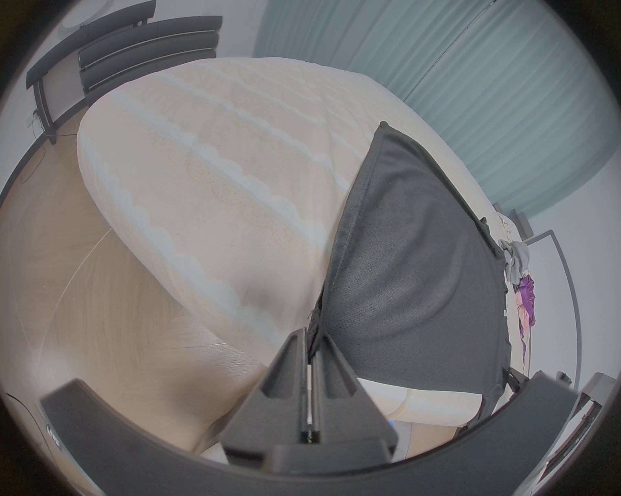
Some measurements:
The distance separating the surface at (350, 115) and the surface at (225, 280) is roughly 34 centimetres.
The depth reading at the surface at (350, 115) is 26 centimetres.
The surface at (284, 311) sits 10 centimetres from the camera.
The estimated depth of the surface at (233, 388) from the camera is 38 centimetres.
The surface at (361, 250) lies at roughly 14 centimetres from the camera.
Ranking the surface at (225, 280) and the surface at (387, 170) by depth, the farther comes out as the surface at (387, 170).
